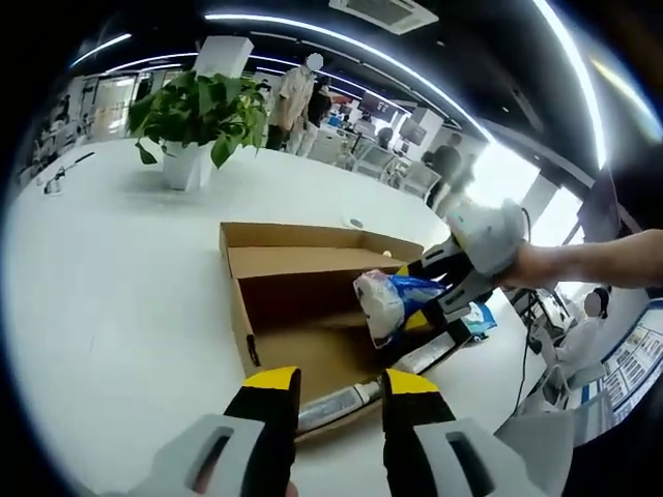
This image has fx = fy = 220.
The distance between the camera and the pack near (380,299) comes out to 24.6 cm.
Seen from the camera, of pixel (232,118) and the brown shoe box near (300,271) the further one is pixel (232,118).
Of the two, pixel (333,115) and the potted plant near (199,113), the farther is pixel (333,115).
